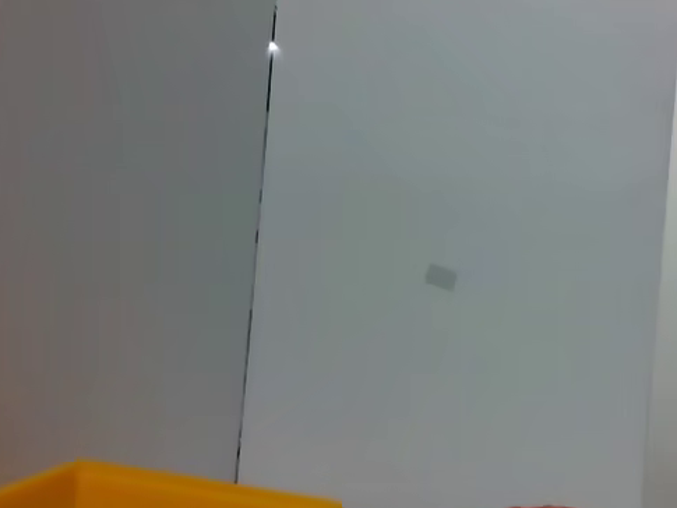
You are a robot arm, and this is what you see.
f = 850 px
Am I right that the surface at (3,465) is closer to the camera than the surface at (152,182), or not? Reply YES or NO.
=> YES
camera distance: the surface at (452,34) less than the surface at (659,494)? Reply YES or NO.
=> YES
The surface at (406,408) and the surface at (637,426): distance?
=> approx. 21.7 cm
